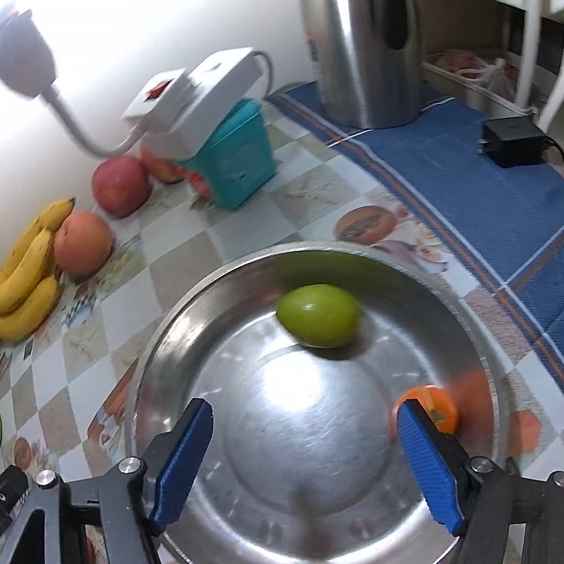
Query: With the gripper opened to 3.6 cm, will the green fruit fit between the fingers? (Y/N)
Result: N.
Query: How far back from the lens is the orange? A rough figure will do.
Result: 15 cm.
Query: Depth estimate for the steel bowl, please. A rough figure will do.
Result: 13 cm.
